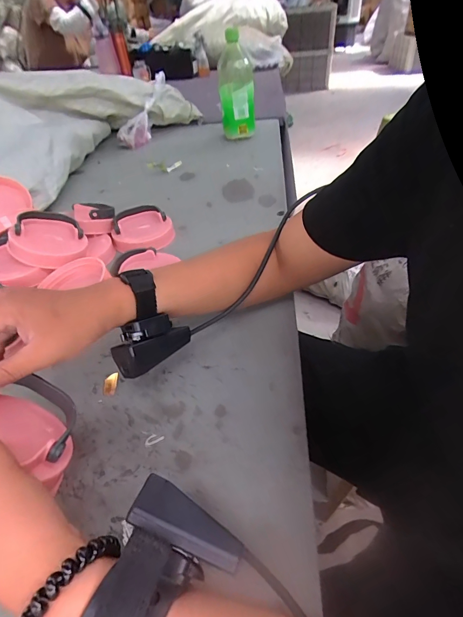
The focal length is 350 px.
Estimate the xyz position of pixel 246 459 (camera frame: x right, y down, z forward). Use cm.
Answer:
(1.2, 12.4, 29.0)

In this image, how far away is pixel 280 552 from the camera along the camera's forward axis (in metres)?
0.238

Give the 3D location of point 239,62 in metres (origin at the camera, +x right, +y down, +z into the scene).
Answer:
(0.018, -0.527, 0.755)

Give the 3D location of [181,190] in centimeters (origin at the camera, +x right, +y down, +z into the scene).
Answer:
(-9.9, -23.2, 69.5)

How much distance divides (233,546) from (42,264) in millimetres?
392

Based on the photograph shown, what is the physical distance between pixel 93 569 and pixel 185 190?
62.3 centimetres

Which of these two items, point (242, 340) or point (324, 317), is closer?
point (242, 340)

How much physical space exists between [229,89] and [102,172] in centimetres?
35.3

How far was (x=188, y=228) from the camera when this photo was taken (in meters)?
0.585

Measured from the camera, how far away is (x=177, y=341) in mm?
337

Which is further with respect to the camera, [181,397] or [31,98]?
[31,98]

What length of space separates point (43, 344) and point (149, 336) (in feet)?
0.272

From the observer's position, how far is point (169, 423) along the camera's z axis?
1.052 feet

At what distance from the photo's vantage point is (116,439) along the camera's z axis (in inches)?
12.16

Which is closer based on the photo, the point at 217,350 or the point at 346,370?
the point at 217,350

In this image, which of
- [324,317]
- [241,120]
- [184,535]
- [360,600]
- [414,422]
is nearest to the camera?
[184,535]

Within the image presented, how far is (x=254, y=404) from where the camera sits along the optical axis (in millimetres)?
328

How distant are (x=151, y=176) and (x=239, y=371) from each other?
55.1cm

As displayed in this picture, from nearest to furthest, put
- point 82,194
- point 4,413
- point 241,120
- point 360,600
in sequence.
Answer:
point 4,413
point 360,600
point 82,194
point 241,120

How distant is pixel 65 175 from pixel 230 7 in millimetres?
1447

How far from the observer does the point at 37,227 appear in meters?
0.481

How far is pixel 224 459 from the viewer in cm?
29.2

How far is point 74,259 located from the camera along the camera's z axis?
1.517 feet
